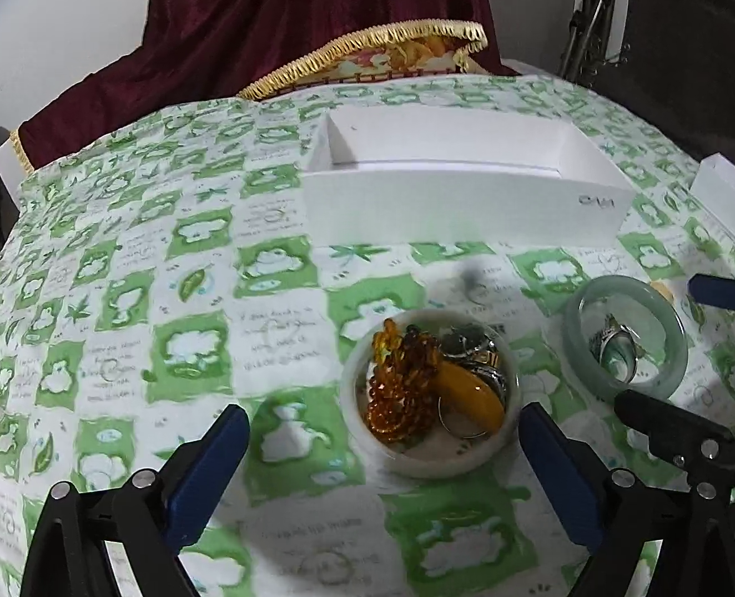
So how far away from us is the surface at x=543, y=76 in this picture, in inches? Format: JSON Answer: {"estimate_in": 16.4}
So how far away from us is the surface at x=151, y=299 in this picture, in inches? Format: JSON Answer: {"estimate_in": 6.4}
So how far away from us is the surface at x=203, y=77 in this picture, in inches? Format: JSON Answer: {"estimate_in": 13.2}
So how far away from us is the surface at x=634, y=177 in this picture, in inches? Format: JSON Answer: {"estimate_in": 9.2}
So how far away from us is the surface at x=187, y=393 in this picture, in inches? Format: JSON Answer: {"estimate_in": 5.1}
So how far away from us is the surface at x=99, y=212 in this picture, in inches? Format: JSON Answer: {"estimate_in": 9.7}
